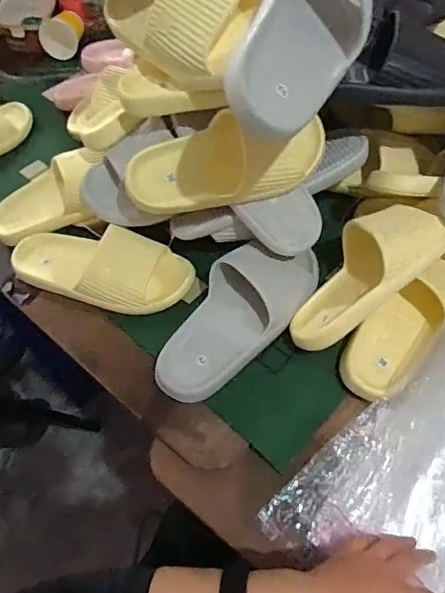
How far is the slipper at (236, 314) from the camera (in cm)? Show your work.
Edge pixels: (308, 250), (191, 403)
Actual size parallel to the image plane ≈ 24.0 cm
Size in pixels = √((308 − 191)² + (403 − 250)²) = 193 px
Focal length ≈ 480 px
Distance from the camera = focal length × actual size ÷ size in pixels = 480 × 24.0 ÷ 193 = 59.7 cm
